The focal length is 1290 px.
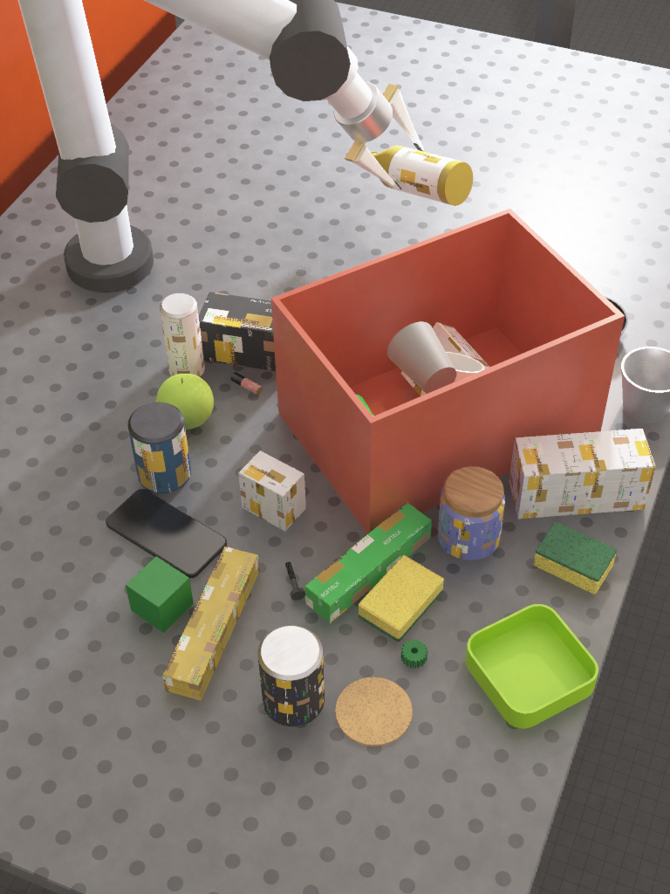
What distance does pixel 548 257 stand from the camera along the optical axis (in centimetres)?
175.9

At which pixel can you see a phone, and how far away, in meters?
[166,532], 1.702 meters

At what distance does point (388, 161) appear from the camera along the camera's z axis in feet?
6.544

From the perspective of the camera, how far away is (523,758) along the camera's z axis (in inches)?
58.44

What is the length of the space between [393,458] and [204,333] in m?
0.423

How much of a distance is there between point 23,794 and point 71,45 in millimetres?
983

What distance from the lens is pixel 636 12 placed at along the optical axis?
4.251m

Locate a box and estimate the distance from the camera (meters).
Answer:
[581, 473], 1.661 meters

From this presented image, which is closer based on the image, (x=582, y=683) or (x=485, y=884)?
(x=485, y=884)

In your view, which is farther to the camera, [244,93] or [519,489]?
[244,93]

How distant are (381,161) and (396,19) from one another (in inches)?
28.05

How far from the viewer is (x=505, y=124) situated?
2333 mm

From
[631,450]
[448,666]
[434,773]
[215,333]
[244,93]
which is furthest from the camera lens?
[244,93]

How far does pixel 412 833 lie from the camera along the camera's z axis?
1425 mm

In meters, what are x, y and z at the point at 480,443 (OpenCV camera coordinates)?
(0.191, -0.005, 1.689)

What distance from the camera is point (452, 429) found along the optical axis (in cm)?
163.6

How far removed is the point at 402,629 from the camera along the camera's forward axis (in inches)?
62.16

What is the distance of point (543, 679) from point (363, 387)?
21.28 inches

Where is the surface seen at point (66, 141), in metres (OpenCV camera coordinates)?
(-0.389, -0.442, 1.863)
